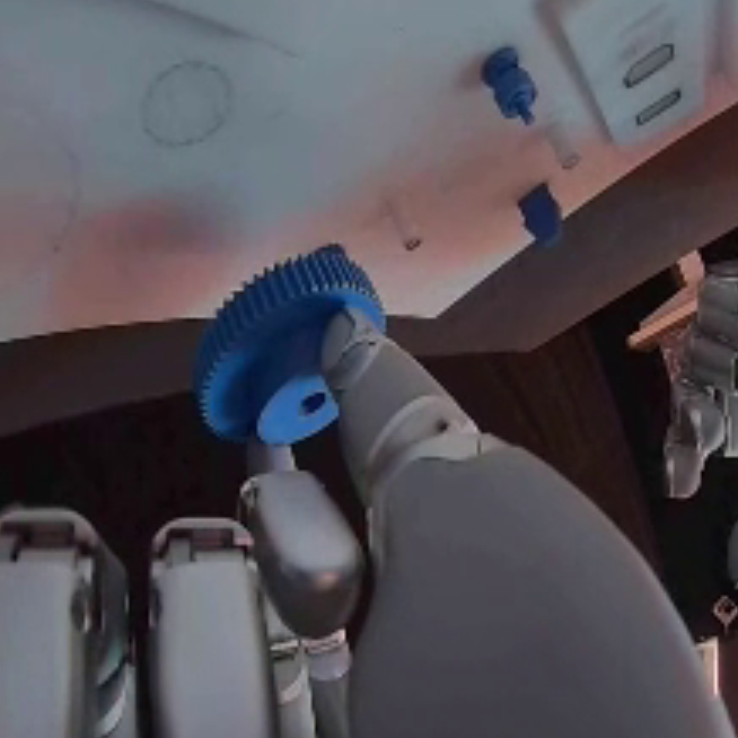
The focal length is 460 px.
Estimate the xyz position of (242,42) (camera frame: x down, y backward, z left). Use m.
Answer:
(-0.066, -0.105, 0.031)

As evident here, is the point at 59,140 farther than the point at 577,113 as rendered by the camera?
No

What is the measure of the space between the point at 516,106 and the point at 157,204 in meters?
0.116

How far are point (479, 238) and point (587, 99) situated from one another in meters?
0.100

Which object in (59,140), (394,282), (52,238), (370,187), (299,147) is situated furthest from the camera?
(394,282)

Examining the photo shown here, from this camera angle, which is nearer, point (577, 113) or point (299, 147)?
point (299, 147)

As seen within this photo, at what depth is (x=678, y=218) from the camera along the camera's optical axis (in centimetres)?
39.1

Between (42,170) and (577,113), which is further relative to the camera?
(577,113)

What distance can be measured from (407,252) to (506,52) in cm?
11.4

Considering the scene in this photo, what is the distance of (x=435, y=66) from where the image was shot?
14.0 centimetres

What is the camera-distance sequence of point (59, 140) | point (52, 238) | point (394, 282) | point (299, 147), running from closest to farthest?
1. point (59, 140)
2. point (52, 238)
3. point (299, 147)
4. point (394, 282)

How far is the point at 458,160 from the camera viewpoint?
192 millimetres

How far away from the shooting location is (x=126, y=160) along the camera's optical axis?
0.114m

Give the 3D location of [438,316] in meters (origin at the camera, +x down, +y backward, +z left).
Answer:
(-0.035, -0.378, -0.056)

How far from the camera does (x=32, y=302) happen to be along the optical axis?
5.17 inches

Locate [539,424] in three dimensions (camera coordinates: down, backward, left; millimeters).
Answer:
(130, -1420, -553)

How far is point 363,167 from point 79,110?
100 mm

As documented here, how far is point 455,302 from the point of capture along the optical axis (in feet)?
1.209

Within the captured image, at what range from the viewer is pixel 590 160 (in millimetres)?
230

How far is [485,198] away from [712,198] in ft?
1.009

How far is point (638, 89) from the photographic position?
0.552ft

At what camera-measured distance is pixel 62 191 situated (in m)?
0.108

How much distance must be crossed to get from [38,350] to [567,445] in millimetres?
1631
